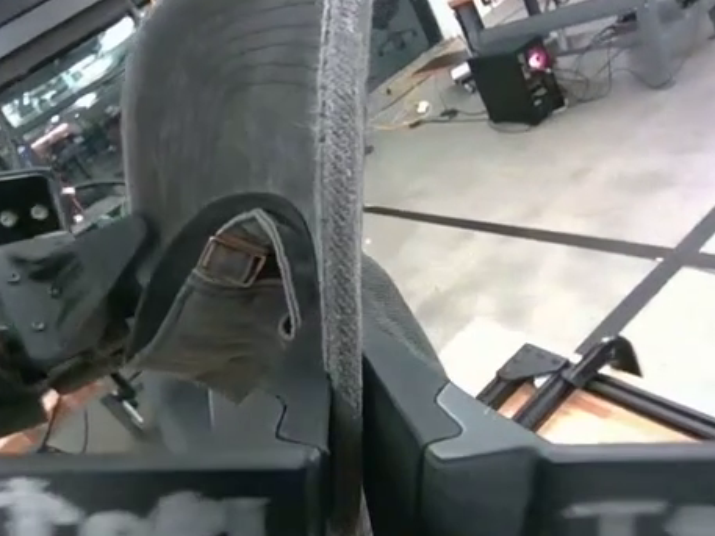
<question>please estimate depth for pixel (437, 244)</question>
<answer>274.6 cm</answer>
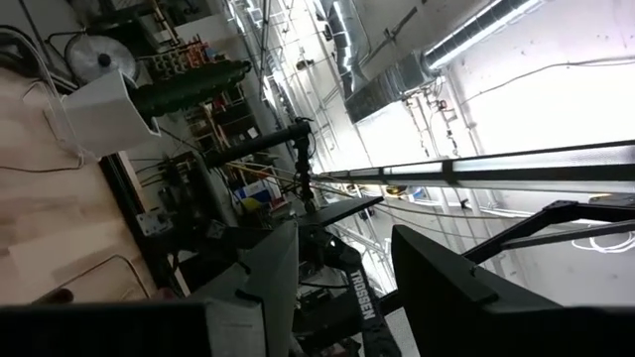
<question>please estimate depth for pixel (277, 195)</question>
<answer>151.4 cm</answer>
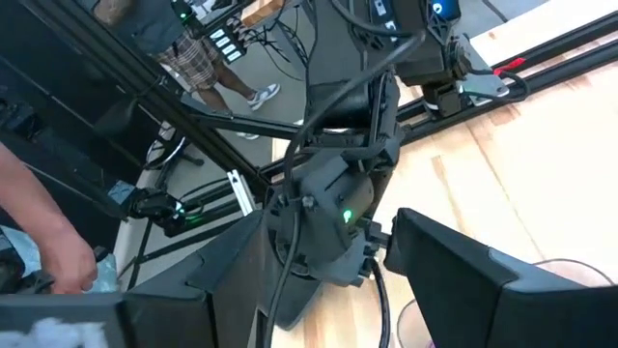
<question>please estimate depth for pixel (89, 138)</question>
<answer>244.0 cm</answer>
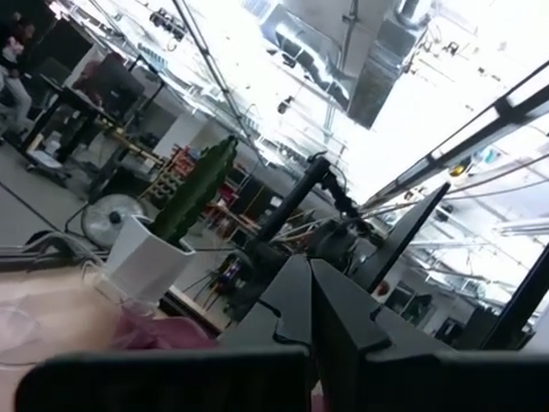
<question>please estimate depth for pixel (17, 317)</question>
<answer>46.5 cm</answer>
